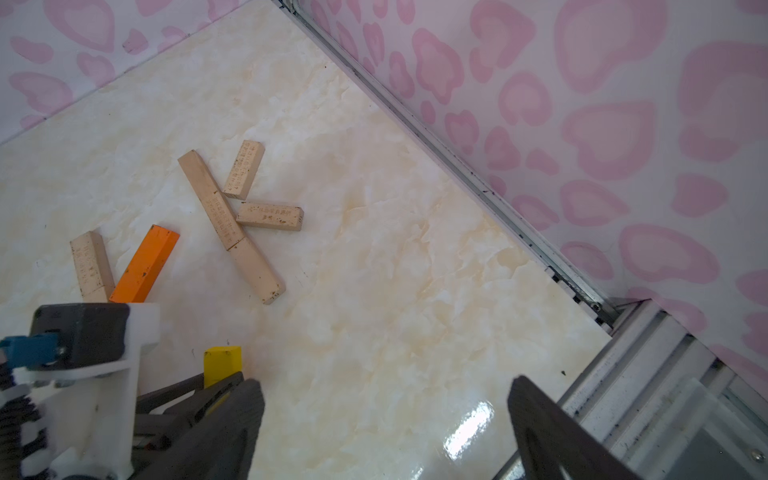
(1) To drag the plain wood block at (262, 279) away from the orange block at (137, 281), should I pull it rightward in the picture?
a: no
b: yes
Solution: b
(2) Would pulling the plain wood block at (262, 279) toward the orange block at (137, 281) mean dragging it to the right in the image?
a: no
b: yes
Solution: a
